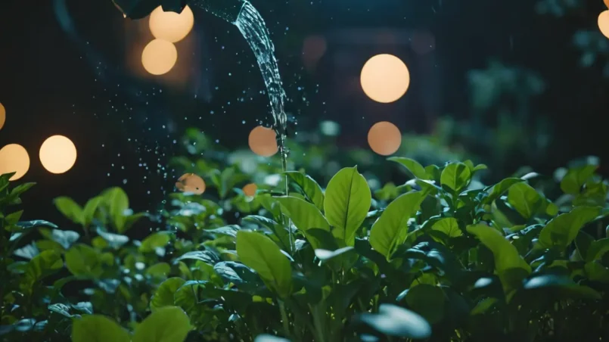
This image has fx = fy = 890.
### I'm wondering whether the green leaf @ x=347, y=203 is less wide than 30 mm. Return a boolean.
false

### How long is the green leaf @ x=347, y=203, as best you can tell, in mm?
75 mm

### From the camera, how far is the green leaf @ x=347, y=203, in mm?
862 mm

